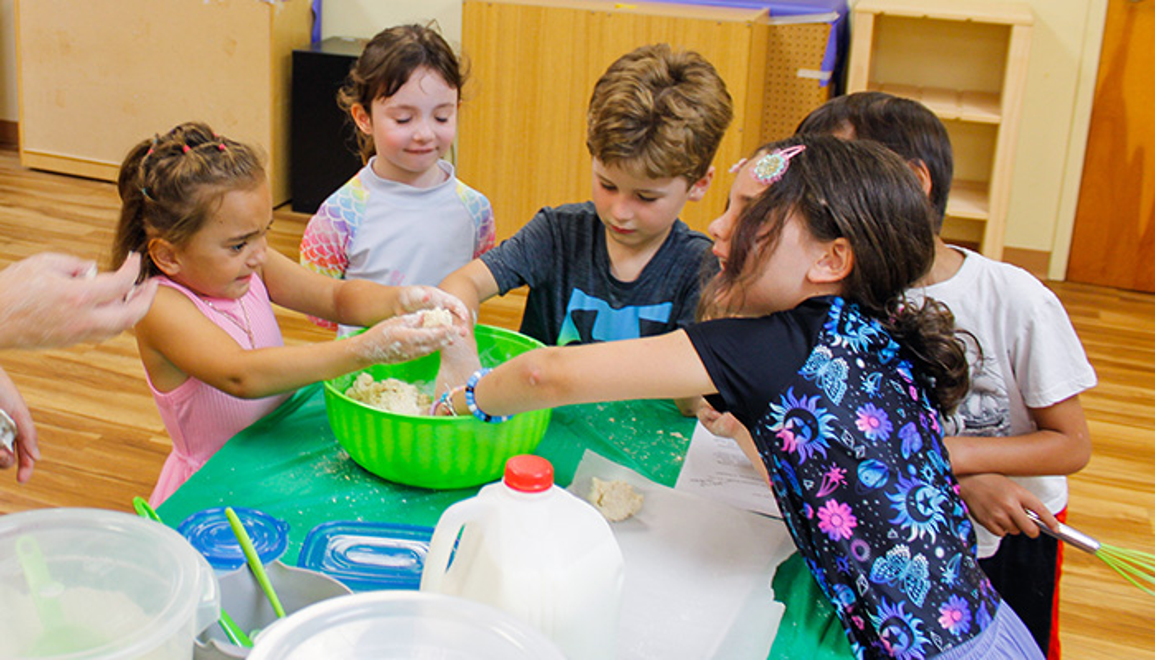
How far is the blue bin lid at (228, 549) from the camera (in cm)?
100.8
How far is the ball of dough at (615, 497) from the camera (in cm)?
110.8
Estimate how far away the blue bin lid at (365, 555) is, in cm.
100.5
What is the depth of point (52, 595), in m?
0.624
